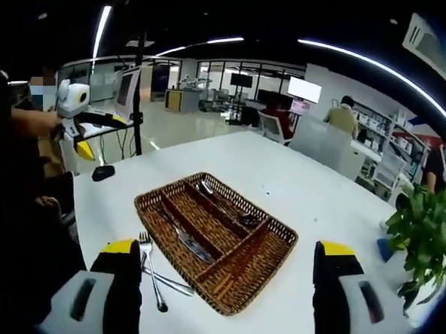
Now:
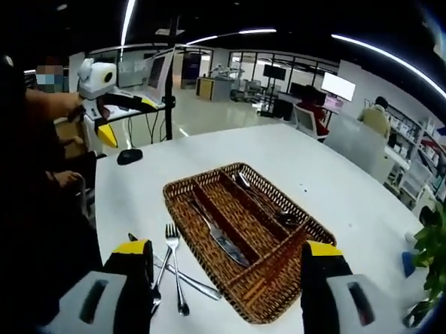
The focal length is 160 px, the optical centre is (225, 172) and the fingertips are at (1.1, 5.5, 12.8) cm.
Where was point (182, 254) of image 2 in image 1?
[155, 257]
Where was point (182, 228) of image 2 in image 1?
[153, 233]
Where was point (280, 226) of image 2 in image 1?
[241, 226]
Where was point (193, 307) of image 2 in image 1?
[170, 303]
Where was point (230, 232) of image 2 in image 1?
[196, 235]
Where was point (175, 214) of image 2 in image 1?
[147, 222]
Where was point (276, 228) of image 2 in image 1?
[237, 228]
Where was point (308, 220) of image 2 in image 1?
[268, 218]
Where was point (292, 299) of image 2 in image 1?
[258, 291]
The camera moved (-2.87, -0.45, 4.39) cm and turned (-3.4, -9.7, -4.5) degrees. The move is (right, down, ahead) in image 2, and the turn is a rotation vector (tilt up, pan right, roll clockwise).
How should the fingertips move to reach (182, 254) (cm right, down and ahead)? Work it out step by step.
Same point in image 1: (155, 257)
Lens distortion: too large to triangulate
Estimated depth ≈ 27.9 cm
Right of the camera ≈ -8.5 cm
Down from the camera ≈ 16.3 cm
From the fingertips = (right, down, depth) - fingertips = (-8.5, 16.3, 27.9) - (1.1, 5.5, 12.8) = (-9.6, 10.8, 15.1) cm
Between the fingers? no
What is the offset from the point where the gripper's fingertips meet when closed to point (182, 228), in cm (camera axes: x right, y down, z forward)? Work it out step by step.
Same point in image 1: (153, 233)
Lens distortion: too large to triangulate
Estimated depth ≈ 28.8 cm
Right of the camera ≈ -8.3 cm
Down from the camera ≈ 10.8 cm
From the fingertips = (right, down, depth) - fingertips = (-8.3, 10.8, 28.8) - (1.1, 5.5, 12.8) = (-9.4, 5.3, 16.0) cm
Between the fingers? no
